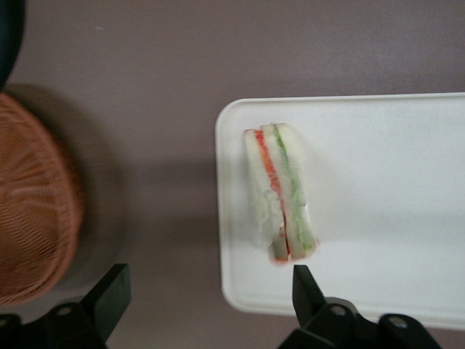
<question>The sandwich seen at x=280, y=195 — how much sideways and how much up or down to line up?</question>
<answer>Roughly 6.5 centimetres to the right and 0.7 centimetres up.</answer>
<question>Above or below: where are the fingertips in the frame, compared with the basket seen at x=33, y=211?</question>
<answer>In the frame, the fingertips are below the basket seen at x=33, y=211.</answer>
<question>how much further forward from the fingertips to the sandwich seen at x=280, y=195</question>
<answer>Still 15.8 centimetres.</answer>
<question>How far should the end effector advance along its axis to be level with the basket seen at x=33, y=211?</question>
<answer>Around 21.4 centimetres to go.</answer>
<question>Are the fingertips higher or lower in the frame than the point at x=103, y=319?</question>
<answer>The fingertips are higher in the frame.</answer>
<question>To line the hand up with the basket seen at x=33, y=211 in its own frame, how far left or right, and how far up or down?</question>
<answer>The alignment correction needed for the basket seen at x=33, y=211 in the gripper's own frame is 25.9 centimetres to the left and 2.8 centimetres down.</answer>
